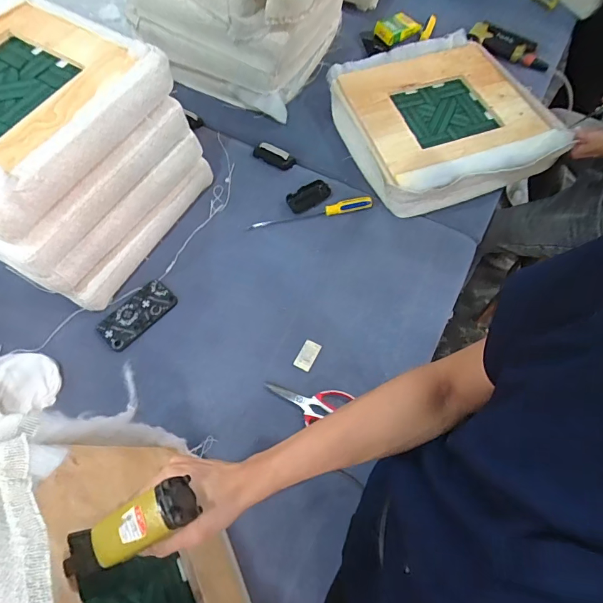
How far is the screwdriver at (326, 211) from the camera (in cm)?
95.7
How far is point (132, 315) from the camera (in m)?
0.849
